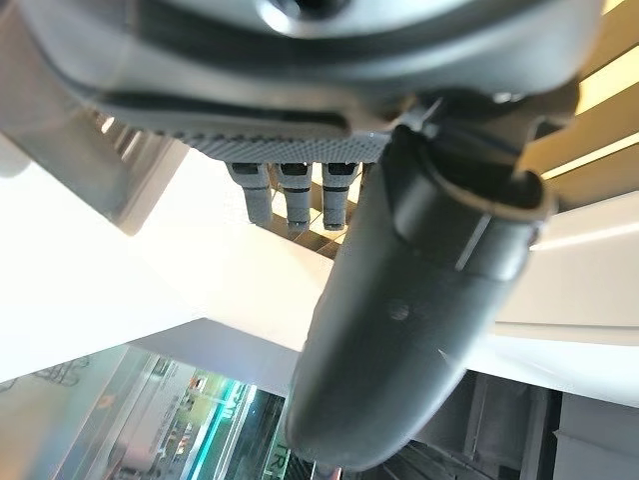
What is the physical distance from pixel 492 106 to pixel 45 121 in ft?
0.58

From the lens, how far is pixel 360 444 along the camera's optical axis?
77mm

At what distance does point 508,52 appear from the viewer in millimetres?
43

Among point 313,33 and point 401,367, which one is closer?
point 313,33

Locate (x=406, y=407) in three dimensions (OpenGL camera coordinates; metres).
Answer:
(0.017, -0.035, -0.070)

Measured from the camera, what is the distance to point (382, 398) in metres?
0.07

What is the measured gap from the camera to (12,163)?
0.10 meters

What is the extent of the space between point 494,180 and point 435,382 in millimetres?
44

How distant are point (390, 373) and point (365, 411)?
0.01 m

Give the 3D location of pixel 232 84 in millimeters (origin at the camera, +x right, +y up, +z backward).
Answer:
(-17, 28, -50)

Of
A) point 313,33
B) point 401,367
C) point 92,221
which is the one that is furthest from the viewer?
point 92,221

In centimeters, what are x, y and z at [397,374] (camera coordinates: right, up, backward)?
(1.4, -2.6, -6.6)

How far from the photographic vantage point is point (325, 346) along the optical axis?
0.07 m

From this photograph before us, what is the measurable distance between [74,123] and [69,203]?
5.0 centimetres

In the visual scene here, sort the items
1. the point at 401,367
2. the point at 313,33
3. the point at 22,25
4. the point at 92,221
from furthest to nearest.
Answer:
the point at 92,221, the point at 22,25, the point at 401,367, the point at 313,33

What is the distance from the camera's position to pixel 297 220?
173mm

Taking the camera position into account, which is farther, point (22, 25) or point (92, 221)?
point (92, 221)

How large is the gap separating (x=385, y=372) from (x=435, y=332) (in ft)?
0.05

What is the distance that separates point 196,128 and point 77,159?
15.5 centimetres

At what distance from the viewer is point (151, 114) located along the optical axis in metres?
0.06

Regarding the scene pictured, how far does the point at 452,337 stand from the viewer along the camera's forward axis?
0.199 feet

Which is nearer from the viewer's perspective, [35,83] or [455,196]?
[455,196]

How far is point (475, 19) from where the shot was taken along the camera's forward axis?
0.04 m
